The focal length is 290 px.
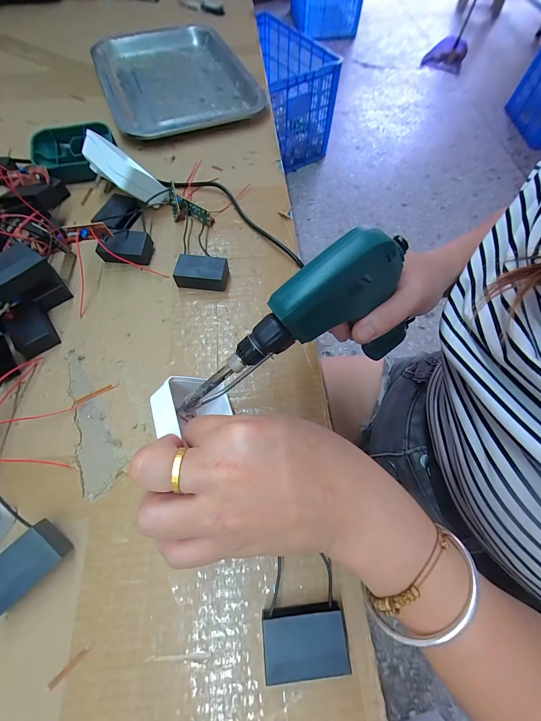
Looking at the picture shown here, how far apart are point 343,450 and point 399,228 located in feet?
5.477

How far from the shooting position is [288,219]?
326 mm

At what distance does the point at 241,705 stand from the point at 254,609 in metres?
0.043

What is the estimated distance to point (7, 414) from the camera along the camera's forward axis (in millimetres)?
234

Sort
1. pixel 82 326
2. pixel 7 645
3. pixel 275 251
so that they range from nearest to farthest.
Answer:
pixel 7 645 < pixel 82 326 < pixel 275 251

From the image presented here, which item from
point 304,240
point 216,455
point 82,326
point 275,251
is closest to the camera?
point 216,455

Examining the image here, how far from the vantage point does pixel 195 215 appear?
1.066ft

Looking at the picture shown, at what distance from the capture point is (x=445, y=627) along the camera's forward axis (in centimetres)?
13.3

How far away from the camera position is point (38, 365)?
25.2 centimetres

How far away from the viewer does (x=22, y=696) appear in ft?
0.540

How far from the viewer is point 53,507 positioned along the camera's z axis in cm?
20.6

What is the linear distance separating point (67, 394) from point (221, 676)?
0.225m

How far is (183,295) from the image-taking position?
0.936ft

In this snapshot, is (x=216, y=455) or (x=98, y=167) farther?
(x=98, y=167)

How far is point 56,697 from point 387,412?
39.3cm

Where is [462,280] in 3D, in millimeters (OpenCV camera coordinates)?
(162, -67, 242)

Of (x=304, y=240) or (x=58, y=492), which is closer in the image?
(x=58, y=492)

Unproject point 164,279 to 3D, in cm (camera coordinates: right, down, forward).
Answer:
(-10.8, -8.3, 29.2)

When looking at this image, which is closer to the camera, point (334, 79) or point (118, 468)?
point (118, 468)

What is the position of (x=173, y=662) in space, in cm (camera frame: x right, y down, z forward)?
(-5.8, 18.0, 17.0)

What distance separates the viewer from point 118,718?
160 mm

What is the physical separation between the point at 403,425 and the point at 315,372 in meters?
0.186

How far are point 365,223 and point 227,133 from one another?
4.358ft
